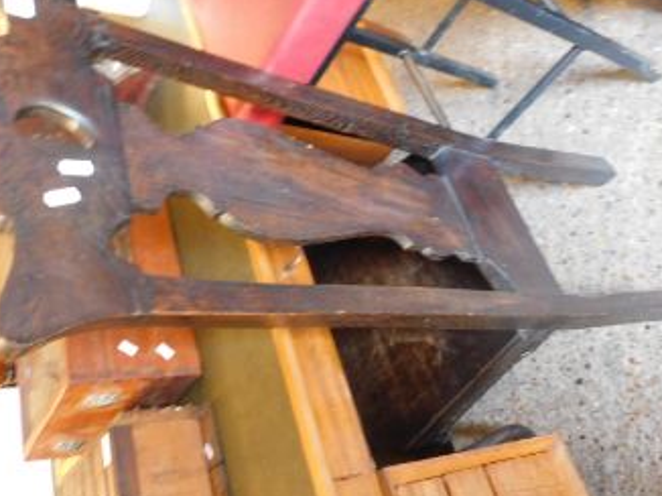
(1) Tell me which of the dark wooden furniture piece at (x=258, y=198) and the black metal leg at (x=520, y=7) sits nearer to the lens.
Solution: The dark wooden furniture piece
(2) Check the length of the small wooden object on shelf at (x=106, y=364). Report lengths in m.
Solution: 0.36m
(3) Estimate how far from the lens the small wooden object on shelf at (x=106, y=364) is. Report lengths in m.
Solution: 1.27m
